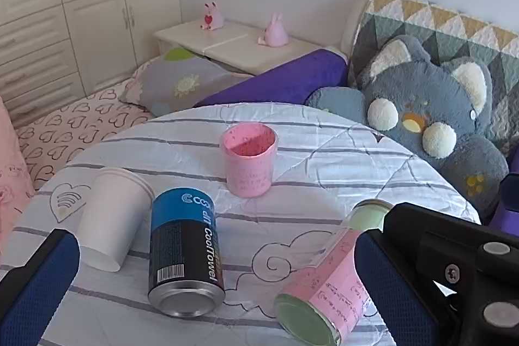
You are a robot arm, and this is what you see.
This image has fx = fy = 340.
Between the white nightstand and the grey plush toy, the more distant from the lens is the white nightstand.
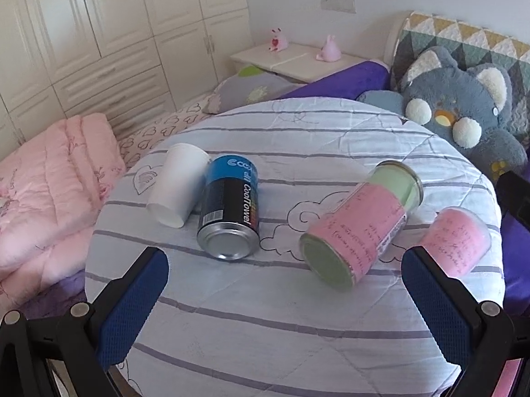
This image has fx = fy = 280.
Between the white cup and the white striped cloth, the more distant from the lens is the white cup.
